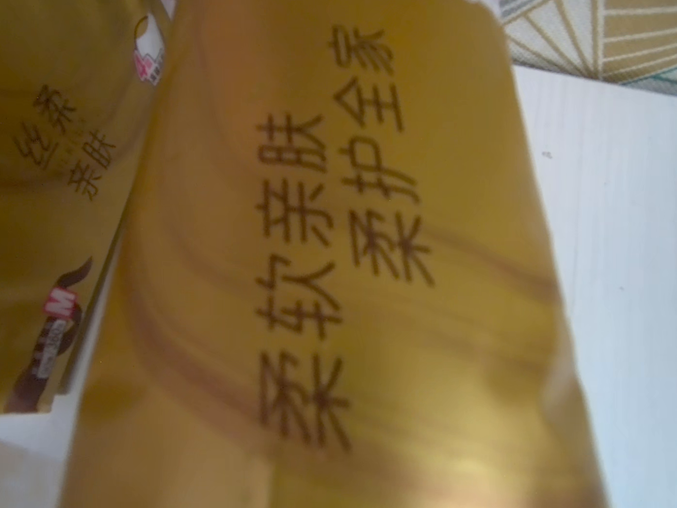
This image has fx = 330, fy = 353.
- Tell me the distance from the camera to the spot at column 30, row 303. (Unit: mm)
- 98 mm.
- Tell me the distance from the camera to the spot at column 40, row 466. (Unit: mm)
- 165 mm.
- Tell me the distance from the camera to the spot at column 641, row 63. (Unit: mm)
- 140 mm.
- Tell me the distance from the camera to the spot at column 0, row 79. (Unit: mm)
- 87 mm.
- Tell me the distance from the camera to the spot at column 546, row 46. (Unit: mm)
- 141 mm.
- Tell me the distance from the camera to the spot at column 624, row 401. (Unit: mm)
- 109 mm.
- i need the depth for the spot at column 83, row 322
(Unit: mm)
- 117 mm.
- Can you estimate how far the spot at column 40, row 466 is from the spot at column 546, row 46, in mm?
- 305 mm.
